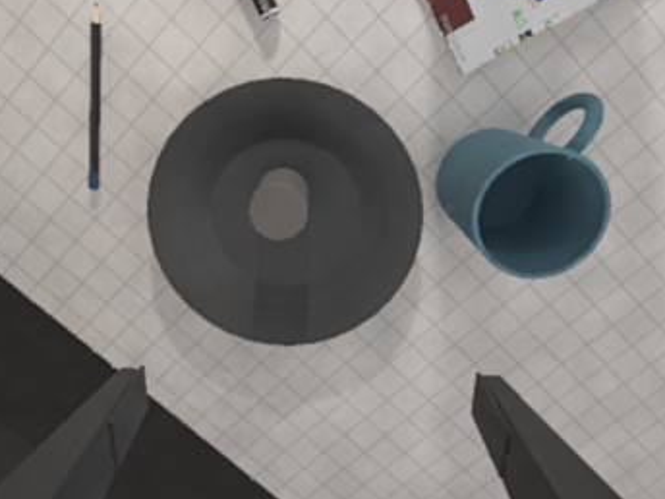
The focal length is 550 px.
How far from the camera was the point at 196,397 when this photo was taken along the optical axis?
1.544 ft

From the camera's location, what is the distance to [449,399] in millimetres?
477

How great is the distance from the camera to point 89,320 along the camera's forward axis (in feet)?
1.461

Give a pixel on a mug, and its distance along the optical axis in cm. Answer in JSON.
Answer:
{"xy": [530, 196], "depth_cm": 42.0}

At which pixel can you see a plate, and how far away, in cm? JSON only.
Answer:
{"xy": [337, 236], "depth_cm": 42.5}

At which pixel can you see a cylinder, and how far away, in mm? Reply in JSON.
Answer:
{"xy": [279, 204], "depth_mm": 356}

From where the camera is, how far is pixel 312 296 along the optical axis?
1.428 ft

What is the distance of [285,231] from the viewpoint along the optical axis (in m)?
0.362

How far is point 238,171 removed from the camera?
407 mm

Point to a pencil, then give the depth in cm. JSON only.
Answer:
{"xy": [95, 99], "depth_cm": 38.5}

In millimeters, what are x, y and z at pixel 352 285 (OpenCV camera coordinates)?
(15, 29, 430)

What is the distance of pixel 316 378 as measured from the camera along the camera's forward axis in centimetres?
46.8

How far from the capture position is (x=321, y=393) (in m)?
0.472
